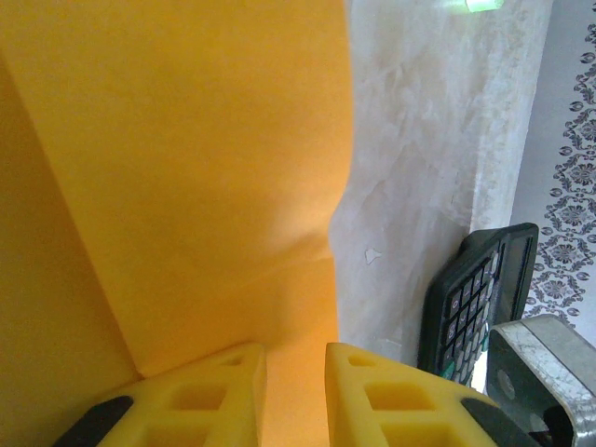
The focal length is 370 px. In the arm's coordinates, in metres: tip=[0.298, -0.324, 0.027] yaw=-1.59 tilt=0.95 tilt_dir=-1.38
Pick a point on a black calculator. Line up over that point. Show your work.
Black calculator: pixel (479, 292)
Spot straight below the gripper: (275, 351)
Error right in the image ≈ 0.205 m
Error up in the image ≈ -0.059 m, ignoring height (the point only appears above the landing spot because of the viewpoint)
Image right, in the arm's axes = (cos(yaw), sin(yaw)) = (cos(-1.59), sin(-1.59)) = (-0.019, -1.000)
Image up, in the arm's axes = (-sin(yaw), cos(yaw)) = (1.000, -0.019)
Move = error right · image right + error up · image up = 0.205 · (-0.019, -1.000) + (-0.059) · (1.000, -0.019) = (-0.063, -0.204) m
Target = tip + move = (0.298, -0.324) + (-0.063, -0.204) = (0.235, -0.528) m
Length of the move = √((-0.063)² + (-0.204)²) = 0.214 m
Lined up to begin with (within 0.02 m)? 0.214 ≥ 0.02, so no
